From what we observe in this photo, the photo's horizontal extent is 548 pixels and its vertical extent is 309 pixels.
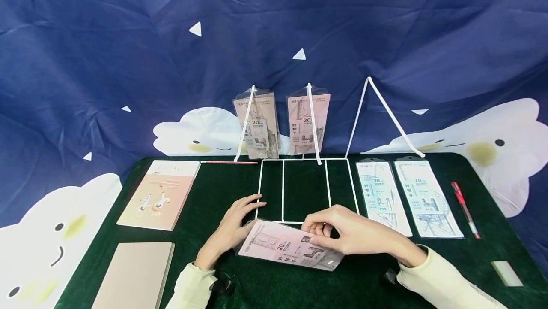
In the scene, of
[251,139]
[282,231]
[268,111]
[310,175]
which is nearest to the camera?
[282,231]

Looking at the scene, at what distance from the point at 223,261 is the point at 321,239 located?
0.260 m

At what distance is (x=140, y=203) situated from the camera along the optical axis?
0.606 metres

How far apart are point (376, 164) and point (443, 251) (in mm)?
255

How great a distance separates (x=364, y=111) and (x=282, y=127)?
19.5cm

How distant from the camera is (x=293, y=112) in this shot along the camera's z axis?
44.8 centimetres

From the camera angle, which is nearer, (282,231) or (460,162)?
(282,231)

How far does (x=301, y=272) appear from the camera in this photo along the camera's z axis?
1.476 ft

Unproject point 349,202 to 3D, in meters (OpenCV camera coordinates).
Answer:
(0.207, 0.140, 0.530)

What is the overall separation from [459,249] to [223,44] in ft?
2.149

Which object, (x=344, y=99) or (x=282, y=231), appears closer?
(x=282, y=231)

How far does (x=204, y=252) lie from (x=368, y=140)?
0.495 m

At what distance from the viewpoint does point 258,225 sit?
35.3cm

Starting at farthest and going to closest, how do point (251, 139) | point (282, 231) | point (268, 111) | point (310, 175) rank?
1. point (310, 175)
2. point (251, 139)
3. point (268, 111)
4. point (282, 231)

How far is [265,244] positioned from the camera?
37.1cm

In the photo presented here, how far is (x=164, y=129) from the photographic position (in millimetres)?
553

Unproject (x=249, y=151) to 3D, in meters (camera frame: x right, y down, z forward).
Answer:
(-0.055, -0.008, 0.565)

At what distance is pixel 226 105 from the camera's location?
46.9cm

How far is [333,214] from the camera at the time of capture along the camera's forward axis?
35.0cm

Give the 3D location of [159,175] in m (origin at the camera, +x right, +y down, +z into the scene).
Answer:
(-0.352, 0.077, 0.660)

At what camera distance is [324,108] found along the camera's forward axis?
429 millimetres

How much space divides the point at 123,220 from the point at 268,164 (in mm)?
448

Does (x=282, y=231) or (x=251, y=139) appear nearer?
(x=282, y=231)
